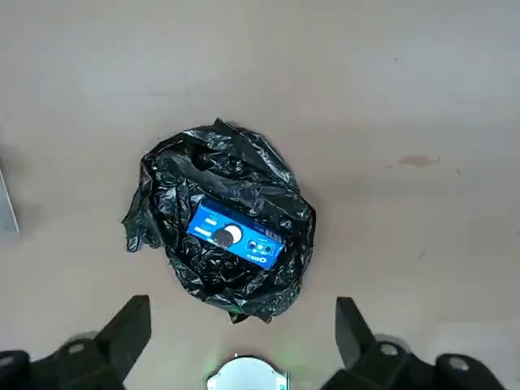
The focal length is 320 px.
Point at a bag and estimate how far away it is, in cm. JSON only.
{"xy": [220, 252], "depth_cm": 64.8}
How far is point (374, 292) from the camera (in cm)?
69.2
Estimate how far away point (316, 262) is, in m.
0.67
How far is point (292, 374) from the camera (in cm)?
75.7
